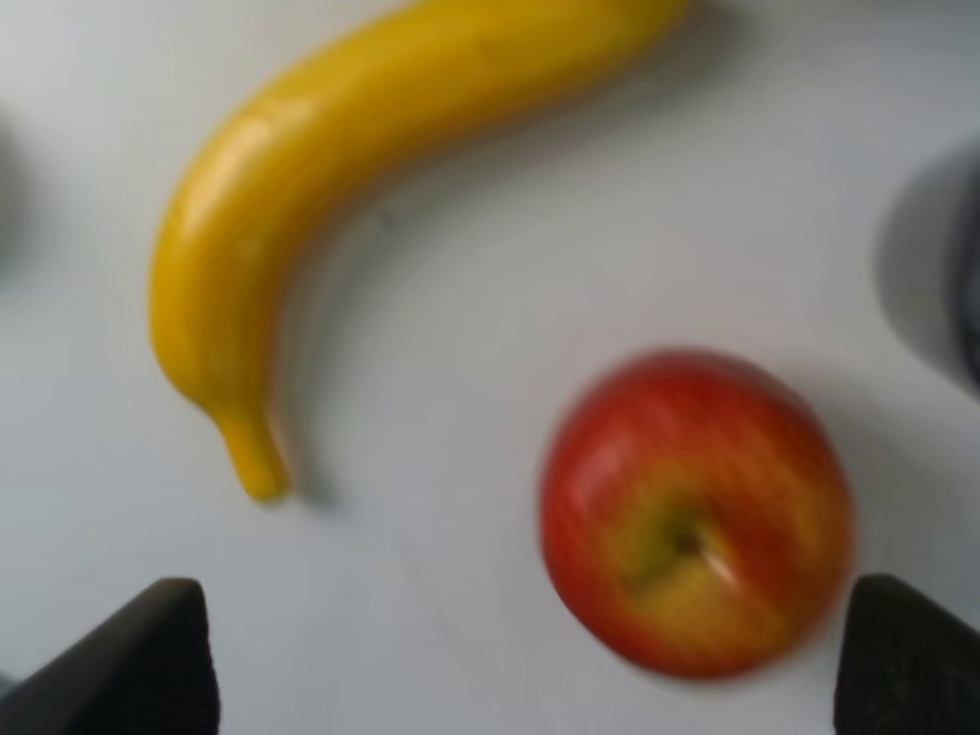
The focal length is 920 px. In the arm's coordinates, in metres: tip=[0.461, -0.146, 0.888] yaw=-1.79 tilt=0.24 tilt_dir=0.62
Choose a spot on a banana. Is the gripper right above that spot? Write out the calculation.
Banana: pixel (337, 170)
Where the gripper would land: (587, 389)
Error right in the picture ≈ -0.074 m
Error up in the picture ≈ 0.053 m
Picture right, in the arm's axes = (cos(yaw), sin(yaw)) = (cos(-1.79), sin(-1.79)) = (-0.217, -0.976)
Picture up, in the arm's axes = (-sin(yaw), cos(yaw)) = (0.976, -0.217)
Move = error right × picture right + error up × picture up = -0.074 × (-0.217, -0.976) + 0.053 × (0.976, -0.217) = (0.068, 0.061) m
Target = tip + move = (0.461, -0.146) + (0.068, 0.061) = (0.529, -0.085) m
Length of the move = √(0.068² + 0.061²) = 0.091 m
Lined up (within 0.02 m)? 0.091 ≥ 0.02, so no
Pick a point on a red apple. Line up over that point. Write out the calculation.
Red apple: pixel (699, 512)
Where the gripper would land: (587, 389)
Error right in the picture ≈ 0.028 m
Error up in the picture ≈ -0.024 m
Picture right, in the arm's axes = (cos(yaw), sin(yaw)) = (cos(-1.79), sin(-1.79)) = (-0.217, -0.976)
Picture up, in the arm's axes = (-sin(yaw), cos(yaw)) = (0.976, -0.217)
Move = error right × picture right + error up × picture up = 0.028 × (-0.217, -0.976) + (-0.024) × (0.976, -0.217) = (-0.029, -0.022) m
Target = tip + move = (0.461, -0.146) + (-0.029, -0.022) = (0.432, -0.168) m
Length of the move = √((-0.029)² + (-0.022)²) = 0.036 m
Lined up to begin with (within 0.02 m)? 0.036 ≥ 0.02, so no
